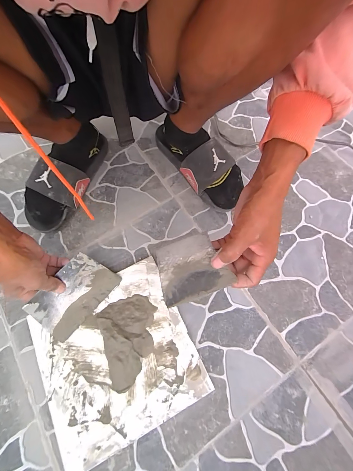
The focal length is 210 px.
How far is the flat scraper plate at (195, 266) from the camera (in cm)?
28.7
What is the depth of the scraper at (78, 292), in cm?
37.2
